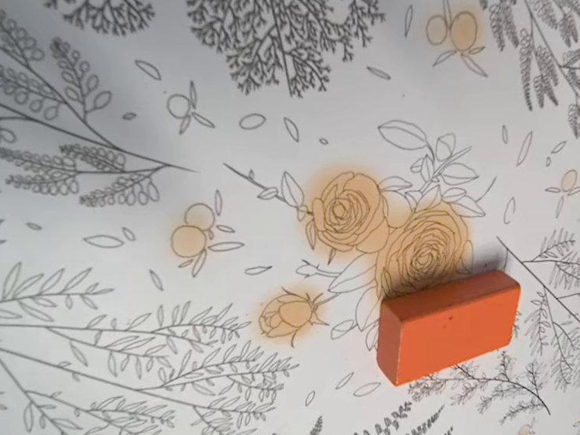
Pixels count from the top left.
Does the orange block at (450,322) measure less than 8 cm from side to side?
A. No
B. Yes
B.
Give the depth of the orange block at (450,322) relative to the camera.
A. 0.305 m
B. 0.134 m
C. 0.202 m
C.
